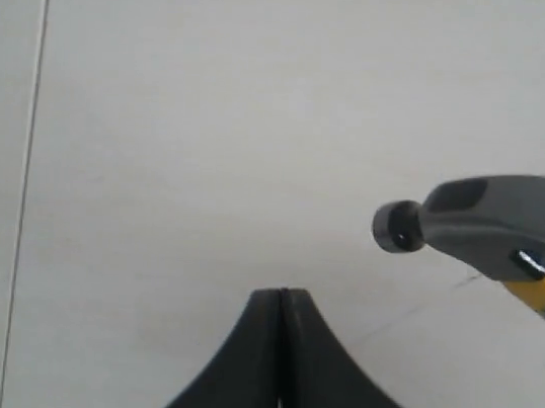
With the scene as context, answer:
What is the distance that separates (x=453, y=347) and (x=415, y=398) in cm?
4.5

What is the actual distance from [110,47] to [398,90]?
233 millimetres

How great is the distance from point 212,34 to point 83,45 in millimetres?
110

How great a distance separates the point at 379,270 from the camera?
0.36 meters

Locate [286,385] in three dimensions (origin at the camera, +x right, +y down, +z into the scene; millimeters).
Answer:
(3, 35, 97)

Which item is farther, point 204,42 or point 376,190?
point 204,42

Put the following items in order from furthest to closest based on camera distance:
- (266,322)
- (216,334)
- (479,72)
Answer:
(216,334) > (479,72) > (266,322)

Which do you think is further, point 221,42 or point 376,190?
point 221,42

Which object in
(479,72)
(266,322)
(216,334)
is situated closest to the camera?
(266,322)

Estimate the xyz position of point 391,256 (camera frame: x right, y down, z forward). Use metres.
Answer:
(0.086, 0.038, 0.362)

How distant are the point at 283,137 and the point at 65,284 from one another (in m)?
0.21

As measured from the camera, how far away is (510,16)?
1.148 feet

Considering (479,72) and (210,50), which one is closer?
(479,72)

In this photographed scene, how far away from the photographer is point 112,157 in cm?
40.6

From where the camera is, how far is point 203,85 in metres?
0.39

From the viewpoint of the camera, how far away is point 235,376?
0.08 meters

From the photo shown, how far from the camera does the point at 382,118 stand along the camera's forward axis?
0.36 metres

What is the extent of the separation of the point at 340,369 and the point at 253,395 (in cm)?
1.6

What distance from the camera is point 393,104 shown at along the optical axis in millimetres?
364

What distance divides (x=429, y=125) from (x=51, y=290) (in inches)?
12.76

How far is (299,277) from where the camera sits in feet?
1.23

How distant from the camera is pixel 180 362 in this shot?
39.1 centimetres

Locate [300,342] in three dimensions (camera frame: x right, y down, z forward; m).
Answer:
(0.005, 0.025, 0.091)
